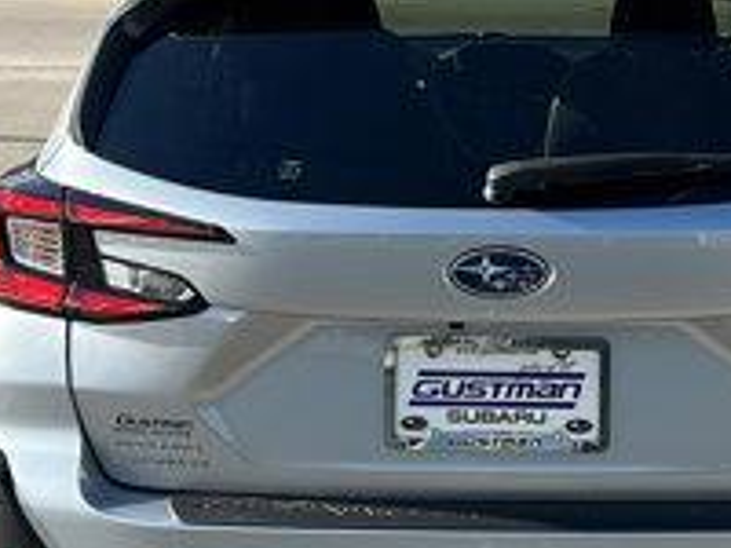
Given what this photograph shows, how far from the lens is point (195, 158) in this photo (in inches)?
129

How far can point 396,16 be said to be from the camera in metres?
3.46

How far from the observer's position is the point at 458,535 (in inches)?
121

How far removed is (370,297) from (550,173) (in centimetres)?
35

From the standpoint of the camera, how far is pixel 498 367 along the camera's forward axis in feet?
10.2

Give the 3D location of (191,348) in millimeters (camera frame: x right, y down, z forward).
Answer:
(-271, 118, 3150)

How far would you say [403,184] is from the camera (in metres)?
3.20

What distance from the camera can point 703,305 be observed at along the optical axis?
10.1 ft

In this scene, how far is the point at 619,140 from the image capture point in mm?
3274

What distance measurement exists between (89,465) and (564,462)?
76 centimetres

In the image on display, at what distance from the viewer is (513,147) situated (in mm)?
3262

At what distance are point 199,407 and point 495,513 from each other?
0.49m

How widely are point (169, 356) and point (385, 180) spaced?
440mm

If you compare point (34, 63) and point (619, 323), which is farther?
point (34, 63)

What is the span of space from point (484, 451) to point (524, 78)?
0.66 meters

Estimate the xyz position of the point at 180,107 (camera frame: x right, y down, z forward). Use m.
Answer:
(-0.31, -0.28, 3.37)

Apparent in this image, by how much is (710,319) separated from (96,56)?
1.17m

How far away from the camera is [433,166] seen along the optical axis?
10.6 feet

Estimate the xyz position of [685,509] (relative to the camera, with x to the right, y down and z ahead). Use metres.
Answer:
(0.50, 0.37, 3.10)

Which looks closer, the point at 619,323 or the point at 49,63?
the point at 619,323

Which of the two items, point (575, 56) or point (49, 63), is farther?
point (49, 63)
